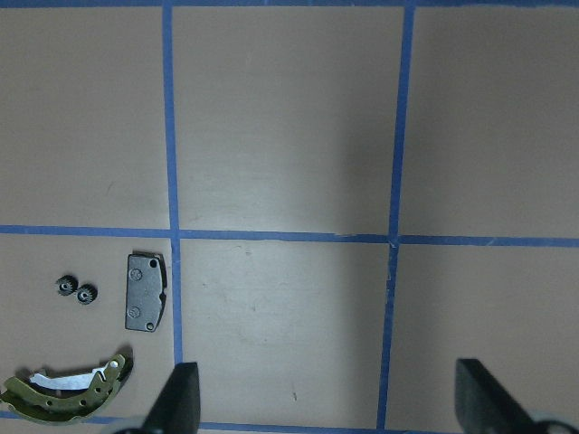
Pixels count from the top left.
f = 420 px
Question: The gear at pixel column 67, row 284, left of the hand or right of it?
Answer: My answer: left.

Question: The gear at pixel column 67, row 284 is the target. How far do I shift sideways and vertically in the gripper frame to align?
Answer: It's 269 millimeters left and 52 millimeters down.

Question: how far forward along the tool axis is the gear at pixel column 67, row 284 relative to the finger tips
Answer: Looks like 307 millimeters.

